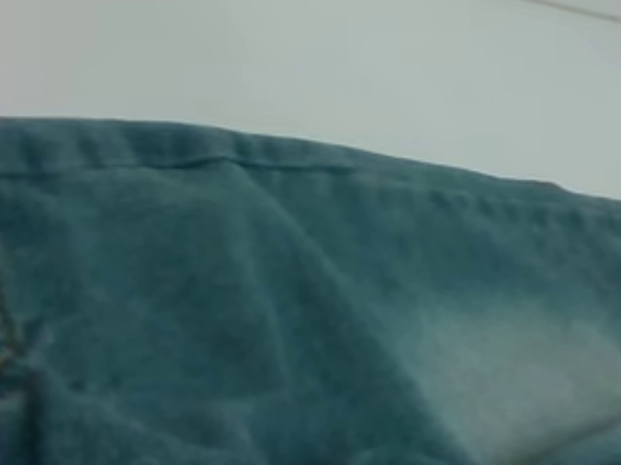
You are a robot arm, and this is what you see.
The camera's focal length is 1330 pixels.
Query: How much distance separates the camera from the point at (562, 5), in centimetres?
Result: ~71.8 centimetres
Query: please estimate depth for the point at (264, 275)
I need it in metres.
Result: ~0.375 metres
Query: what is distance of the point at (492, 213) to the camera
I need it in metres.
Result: ~0.495 metres
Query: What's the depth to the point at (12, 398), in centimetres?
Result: ~26.4 centimetres
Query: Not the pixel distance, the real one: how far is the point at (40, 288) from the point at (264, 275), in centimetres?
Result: ~7.9 centimetres
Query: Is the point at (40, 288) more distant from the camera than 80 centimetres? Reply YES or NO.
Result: NO
